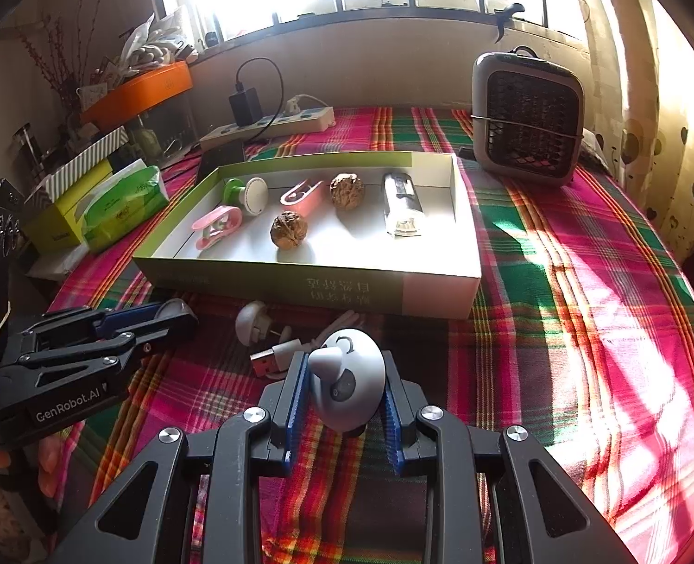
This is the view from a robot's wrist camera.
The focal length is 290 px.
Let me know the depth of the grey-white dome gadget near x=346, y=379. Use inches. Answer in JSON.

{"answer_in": 3.8}

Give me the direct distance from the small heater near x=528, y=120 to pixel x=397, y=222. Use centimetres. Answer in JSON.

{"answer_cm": 17.5}

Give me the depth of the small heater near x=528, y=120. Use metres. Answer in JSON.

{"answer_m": 0.196}

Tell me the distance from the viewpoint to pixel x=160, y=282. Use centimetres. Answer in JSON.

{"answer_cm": 19.5}

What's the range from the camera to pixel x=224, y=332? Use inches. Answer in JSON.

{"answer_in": 6.6}

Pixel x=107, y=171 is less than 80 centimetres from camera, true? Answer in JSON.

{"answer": true}

